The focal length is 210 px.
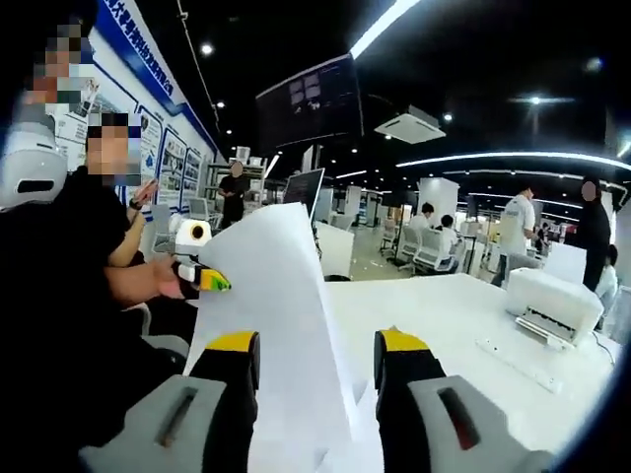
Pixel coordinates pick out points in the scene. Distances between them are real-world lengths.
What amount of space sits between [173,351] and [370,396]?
42.3cm

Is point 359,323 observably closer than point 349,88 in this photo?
Yes

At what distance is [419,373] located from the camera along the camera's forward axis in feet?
0.198

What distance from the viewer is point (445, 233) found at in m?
2.589

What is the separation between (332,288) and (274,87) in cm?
93.6

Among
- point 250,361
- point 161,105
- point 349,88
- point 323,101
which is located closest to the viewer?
point 250,361

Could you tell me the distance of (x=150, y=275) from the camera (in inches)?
11.45

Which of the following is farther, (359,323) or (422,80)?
(422,80)

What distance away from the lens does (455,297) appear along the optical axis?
0.613 metres

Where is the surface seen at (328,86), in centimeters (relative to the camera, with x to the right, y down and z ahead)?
(4.7, -58.1, 62.9)

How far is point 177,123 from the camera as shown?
214.7cm

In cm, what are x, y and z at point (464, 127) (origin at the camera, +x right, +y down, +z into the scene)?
(255.5, -193.1, 250.1)

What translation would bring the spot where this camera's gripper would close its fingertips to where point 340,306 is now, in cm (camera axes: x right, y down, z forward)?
(5.1, 11.9, 38.8)

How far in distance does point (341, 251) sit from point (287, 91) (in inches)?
65.65

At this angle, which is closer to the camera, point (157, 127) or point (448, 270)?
point (157, 127)

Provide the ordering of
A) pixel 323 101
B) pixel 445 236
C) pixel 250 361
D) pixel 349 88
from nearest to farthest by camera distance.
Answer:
1. pixel 250 361
2. pixel 349 88
3. pixel 323 101
4. pixel 445 236

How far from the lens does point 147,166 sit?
1.619 metres

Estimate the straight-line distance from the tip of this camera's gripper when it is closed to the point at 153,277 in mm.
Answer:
352

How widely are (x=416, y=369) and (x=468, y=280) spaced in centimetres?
106.6

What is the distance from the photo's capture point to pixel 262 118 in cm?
90.2

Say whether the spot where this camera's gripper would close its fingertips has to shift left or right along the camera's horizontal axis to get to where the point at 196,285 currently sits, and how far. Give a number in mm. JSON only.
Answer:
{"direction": "left", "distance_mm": 178}

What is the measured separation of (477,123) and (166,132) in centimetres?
460.3

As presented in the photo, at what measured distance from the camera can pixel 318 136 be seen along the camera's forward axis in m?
0.738

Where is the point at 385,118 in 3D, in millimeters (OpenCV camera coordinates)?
(1123, -1954, 2811)

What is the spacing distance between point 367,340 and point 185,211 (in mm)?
3887

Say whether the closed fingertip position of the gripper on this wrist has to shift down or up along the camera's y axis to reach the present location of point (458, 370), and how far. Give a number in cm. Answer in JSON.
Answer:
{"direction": "down", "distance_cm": 18.4}

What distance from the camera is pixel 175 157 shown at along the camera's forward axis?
7.762 feet
